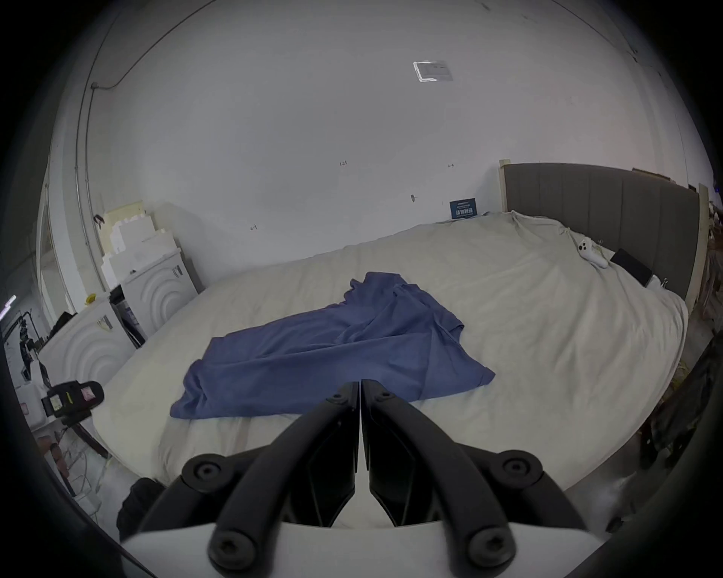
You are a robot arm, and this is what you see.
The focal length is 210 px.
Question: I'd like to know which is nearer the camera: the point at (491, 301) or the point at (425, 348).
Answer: The point at (425, 348).

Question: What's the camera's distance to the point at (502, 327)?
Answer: 35.8 cm.

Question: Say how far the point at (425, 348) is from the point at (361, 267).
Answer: 49.7 cm.

